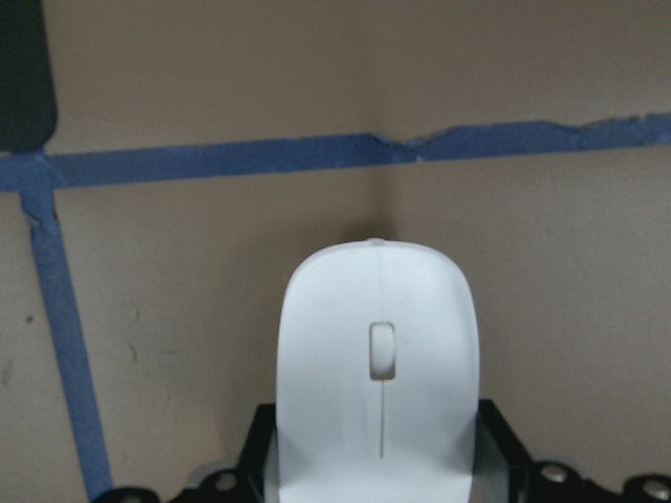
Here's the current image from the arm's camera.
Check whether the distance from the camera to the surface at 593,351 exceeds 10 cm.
yes
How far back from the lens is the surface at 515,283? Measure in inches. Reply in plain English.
The distance from the camera to the surface at 515,283 is 6.4 in.
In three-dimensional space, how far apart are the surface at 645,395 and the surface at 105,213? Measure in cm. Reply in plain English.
A string stretched from the surface at 645,395 to the surface at 105,213 would measure 19.6 cm.
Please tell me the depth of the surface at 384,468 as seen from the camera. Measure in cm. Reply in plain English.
Looking through the camera, the surface at 384,468 is about 13.9 cm away.
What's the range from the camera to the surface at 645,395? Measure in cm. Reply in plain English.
From the lens, the surface at 645,395 is about 17.6 cm away.
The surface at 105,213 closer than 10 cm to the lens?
no
